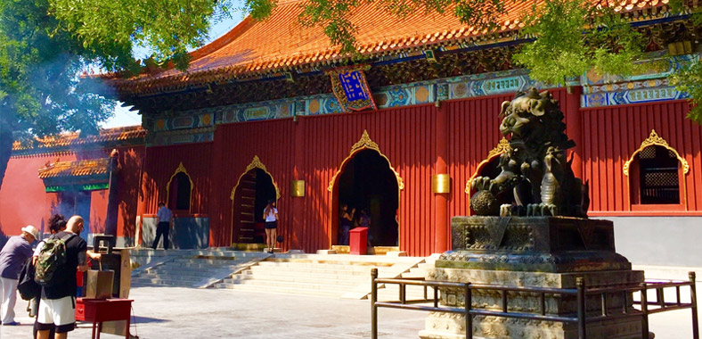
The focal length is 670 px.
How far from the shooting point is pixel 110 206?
59.9ft

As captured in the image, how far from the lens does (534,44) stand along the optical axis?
24.2 feet

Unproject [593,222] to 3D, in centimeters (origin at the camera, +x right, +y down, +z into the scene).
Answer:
(214, 47, 588)

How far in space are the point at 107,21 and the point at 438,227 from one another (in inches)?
325

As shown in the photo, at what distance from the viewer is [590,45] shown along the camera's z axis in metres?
10.4

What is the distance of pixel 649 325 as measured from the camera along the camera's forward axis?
7688 millimetres

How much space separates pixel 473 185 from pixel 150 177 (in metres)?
13.3

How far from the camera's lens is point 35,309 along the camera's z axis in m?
5.79

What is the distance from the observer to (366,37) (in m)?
14.0

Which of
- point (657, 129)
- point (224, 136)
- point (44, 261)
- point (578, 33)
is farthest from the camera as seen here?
point (224, 136)

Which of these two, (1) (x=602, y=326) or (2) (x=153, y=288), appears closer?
(1) (x=602, y=326)

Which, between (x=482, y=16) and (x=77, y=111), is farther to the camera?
(x=77, y=111)

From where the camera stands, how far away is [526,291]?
4488mm

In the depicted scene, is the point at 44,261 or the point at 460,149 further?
the point at 460,149

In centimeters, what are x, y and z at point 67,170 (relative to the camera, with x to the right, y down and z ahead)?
(-845, 4, 1981)

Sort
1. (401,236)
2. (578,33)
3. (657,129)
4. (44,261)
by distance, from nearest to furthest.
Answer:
1. (44,261)
2. (578,33)
3. (657,129)
4. (401,236)

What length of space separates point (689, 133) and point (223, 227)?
34.0 ft

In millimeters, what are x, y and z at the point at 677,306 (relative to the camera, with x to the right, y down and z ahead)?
(2519, 1055, 5133)

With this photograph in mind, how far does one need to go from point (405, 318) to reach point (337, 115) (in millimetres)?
7597

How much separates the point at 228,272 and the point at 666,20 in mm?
9275

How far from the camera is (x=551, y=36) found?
23.3 feet

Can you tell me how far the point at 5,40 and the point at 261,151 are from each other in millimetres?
5866

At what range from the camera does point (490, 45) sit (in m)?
12.2
